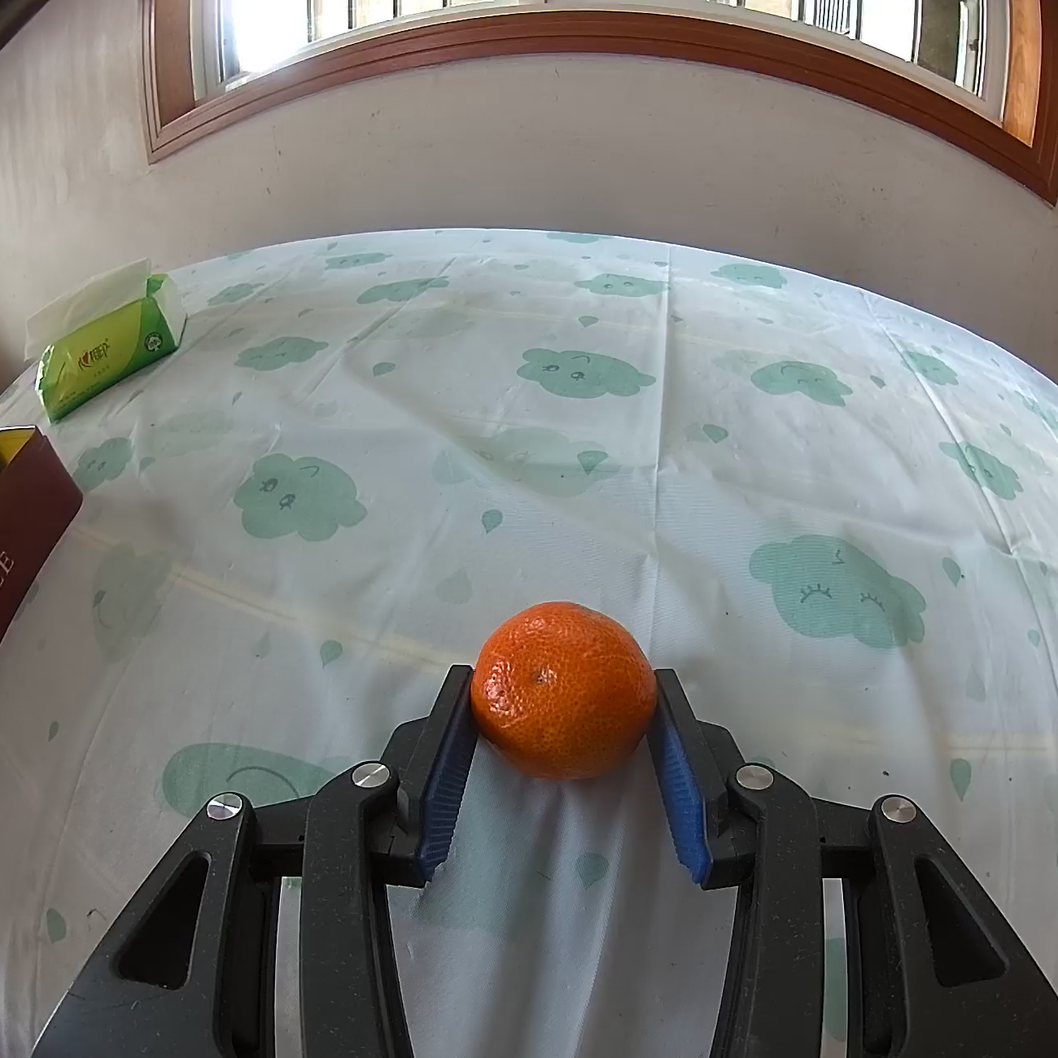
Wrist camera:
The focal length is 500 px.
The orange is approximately 3.9 cm in width.
